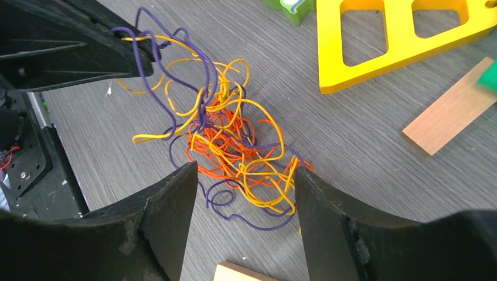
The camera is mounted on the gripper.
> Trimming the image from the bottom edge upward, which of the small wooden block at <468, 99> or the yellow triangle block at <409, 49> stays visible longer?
the yellow triangle block
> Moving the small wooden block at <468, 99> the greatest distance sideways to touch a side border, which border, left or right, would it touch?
left
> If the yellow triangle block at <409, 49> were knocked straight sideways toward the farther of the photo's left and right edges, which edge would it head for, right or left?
left
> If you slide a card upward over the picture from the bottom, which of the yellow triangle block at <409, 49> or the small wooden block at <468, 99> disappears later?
the yellow triangle block
